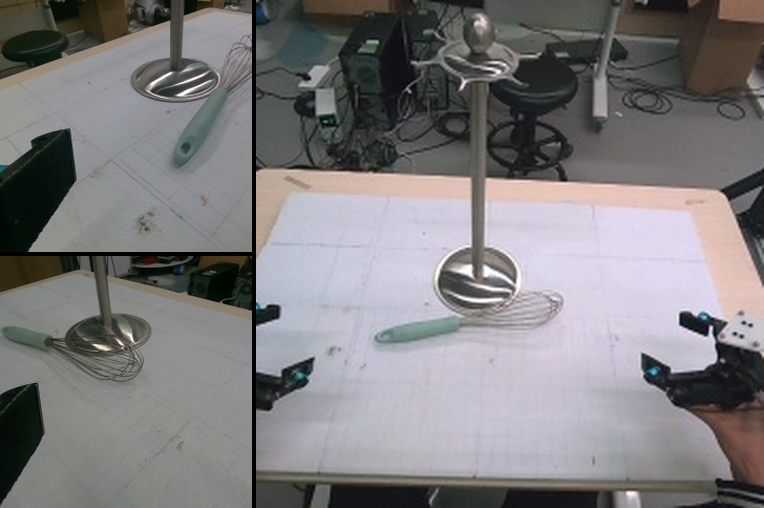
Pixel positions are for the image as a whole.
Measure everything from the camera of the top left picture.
Is the mint-green handle at x=200, y=126 more than 40 millimeters wide, edge to edge?
Nope
